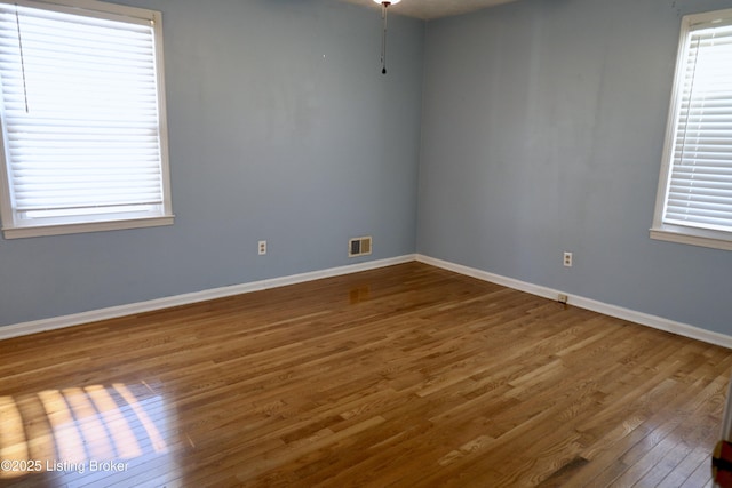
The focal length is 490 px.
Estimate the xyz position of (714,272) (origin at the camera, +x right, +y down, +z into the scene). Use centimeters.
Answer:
(246, 20, 344)

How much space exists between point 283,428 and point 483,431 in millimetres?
974

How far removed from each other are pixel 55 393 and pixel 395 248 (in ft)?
11.8

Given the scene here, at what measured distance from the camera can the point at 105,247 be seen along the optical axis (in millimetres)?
3635

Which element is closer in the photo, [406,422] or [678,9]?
[406,422]

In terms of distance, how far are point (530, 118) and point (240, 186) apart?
106 inches

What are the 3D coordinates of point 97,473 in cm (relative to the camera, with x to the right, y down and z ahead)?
(-111, 95, 202)

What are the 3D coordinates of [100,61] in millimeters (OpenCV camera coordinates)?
(-1875, -1290, 3441)

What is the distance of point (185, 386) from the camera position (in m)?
2.73

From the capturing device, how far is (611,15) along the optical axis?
379 centimetres

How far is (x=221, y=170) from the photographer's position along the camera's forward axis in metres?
4.12

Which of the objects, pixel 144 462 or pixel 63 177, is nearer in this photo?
pixel 144 462

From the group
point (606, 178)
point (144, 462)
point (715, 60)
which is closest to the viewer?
point (144, 462)

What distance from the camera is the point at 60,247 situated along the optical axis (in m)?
3.45

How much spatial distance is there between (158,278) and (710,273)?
4.14 metres

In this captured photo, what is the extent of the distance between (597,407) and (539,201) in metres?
2.27

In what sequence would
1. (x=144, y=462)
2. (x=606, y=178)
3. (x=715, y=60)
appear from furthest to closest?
(x=606, y=178)
(x=715, y=60)
(x=144, y=462)

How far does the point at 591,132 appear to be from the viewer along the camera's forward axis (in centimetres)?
403

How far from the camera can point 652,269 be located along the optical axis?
12.3 feet

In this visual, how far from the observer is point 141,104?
3664mm

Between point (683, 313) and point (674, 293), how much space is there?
0.16 meters

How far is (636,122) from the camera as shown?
3.73 m

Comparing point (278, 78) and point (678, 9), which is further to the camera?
point (278, 78)
